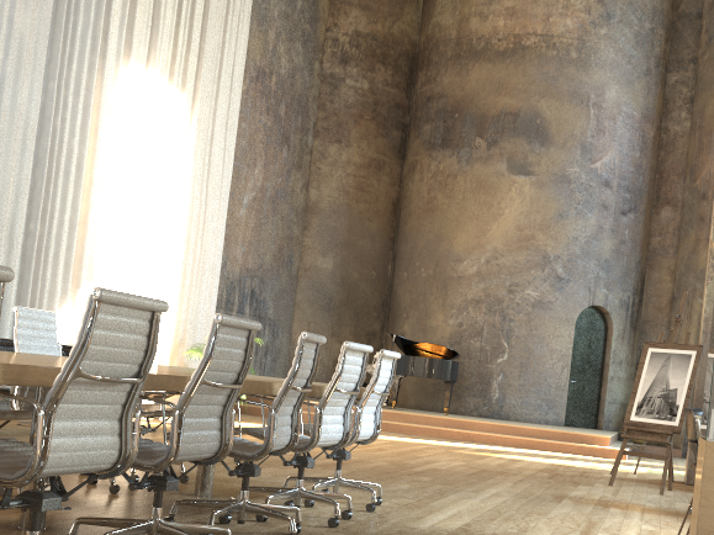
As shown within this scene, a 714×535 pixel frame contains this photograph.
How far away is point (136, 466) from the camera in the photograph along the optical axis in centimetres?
415

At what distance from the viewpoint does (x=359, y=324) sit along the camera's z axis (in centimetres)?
2139

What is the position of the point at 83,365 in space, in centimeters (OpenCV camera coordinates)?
(-84, 31, 343)

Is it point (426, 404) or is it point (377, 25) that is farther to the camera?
point (377, 25)

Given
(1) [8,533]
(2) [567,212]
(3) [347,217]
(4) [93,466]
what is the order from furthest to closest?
(3) [347,217] > (2) [567,212] > (1) [8,533] > (4) [93,466]

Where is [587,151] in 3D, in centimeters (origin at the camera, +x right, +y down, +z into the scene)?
(423, -213, 1980)

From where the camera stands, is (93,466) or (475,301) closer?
(93,466)

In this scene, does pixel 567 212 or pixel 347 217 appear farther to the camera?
pixel 347 217

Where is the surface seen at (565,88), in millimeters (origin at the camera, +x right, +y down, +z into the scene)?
(3808, -3260, 19846)

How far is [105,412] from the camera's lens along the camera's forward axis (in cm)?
366

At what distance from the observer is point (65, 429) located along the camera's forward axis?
346cm

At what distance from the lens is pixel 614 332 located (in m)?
19.9

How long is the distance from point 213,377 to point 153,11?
10968 millimetres

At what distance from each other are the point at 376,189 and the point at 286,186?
2391mm

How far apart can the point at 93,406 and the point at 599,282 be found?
55.8 feet

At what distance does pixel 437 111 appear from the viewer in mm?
20939

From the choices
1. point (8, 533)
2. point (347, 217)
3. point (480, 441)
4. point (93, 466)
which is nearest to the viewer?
point (93, 466)

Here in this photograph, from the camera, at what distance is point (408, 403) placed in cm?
2028

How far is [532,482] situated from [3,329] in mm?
5780

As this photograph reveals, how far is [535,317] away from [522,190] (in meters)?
2.32

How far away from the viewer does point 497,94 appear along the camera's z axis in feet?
65.9

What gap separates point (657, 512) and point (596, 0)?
44.3 feet

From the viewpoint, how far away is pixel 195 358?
1638cm
